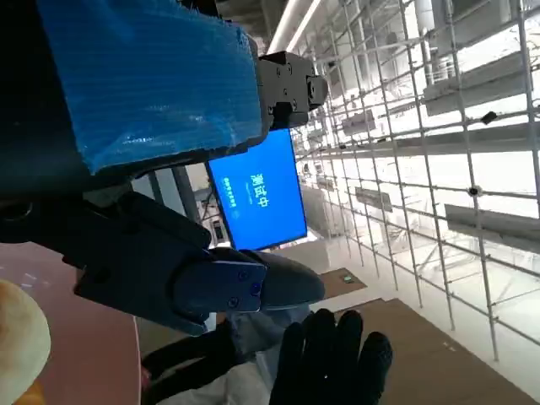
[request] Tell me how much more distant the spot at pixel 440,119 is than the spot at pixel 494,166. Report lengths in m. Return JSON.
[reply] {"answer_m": 0.40}
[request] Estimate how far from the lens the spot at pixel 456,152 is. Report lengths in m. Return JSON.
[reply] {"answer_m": 2.80}
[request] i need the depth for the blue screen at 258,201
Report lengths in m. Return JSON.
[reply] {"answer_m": 1.39}
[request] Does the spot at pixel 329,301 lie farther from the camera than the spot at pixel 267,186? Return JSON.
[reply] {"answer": true}
